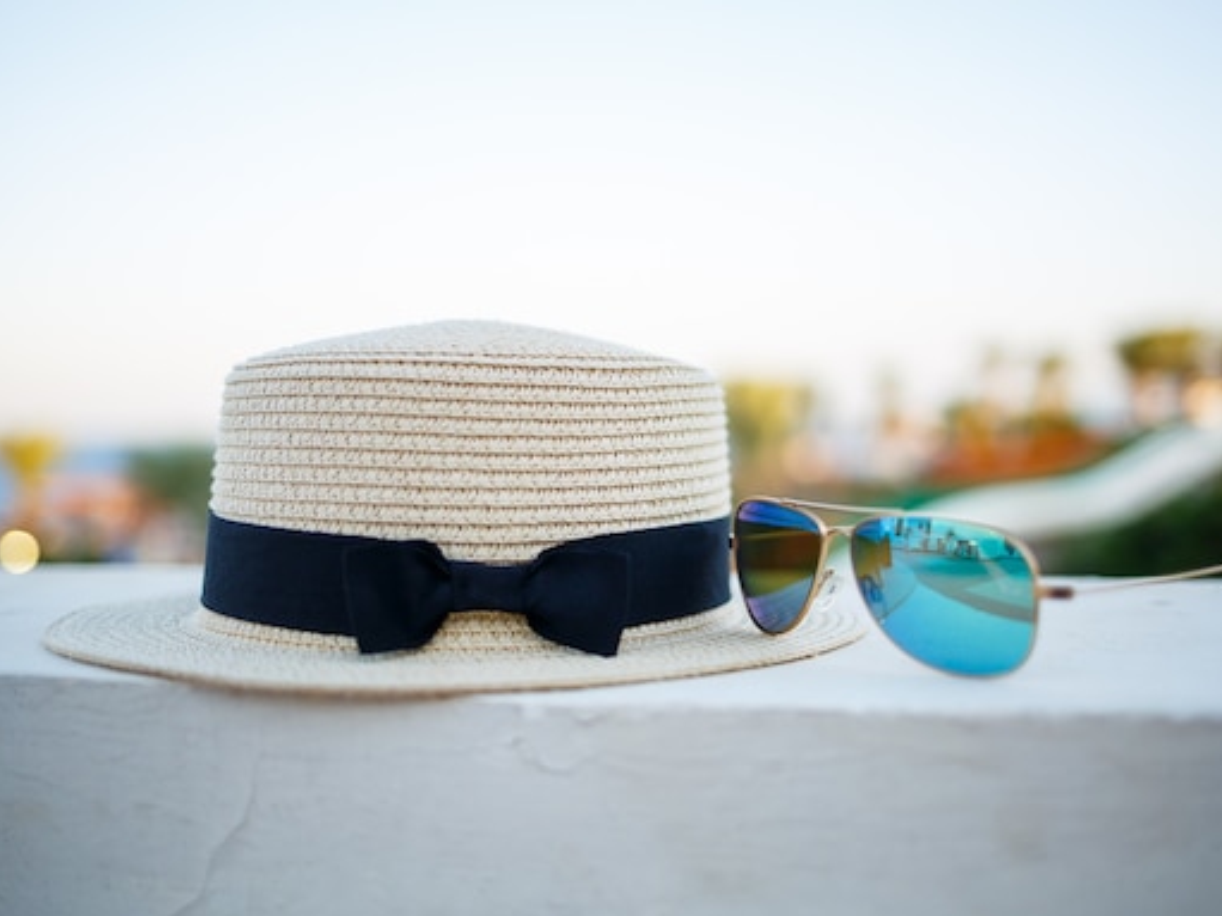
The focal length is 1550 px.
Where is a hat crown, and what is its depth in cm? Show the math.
Pixel: (469, 441)
Opposite edges: (221, 436), (723, 441)
Span in pixels = √((723 - 221)² + (441 - 436)²) = 502 px
Actual span ≈ 16.6 cm
Distance = focal length × actual span / span in pixels = 1550 × 16.6 / 502 = 51.3 cm
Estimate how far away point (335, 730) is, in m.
0.470
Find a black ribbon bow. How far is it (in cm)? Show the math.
Pixel: (441, 584)
Opposite edges: (202, 584), (728, 584)
Span in pixels = 728 - 202 = 526 px
Actual span ≈ 17.1 cm
Distance = focal length × actual span / span in pixels = 1550 × 17.1 / 526 = 50.4 cm
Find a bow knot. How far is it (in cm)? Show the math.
Pixel: (450, 587)
Opposite edges: (345, 591), (630, 596)
Span in pixels = √((630 - 345)² + (596 - 591)²) = 285 px
Actual span ≈ 9.1 cm
Distance = focal length × actual span / span in pixels = 1550 × 9.1 / 285 = 49.5 cm
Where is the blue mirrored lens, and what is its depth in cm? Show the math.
Pixel: (948, 591)
Opposite edges: (852, 534), (1031, 642)
Span in pixels = √((1031 - 852)² + (642 - 534)²) = 209 px
Actual span ≈ 6.8 cm
Distance = focal length × actual span / span in pixels = 1550 × 6.8 / 209 = 50.4 cm
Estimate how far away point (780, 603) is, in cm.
54.4
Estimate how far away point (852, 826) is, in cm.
45.6
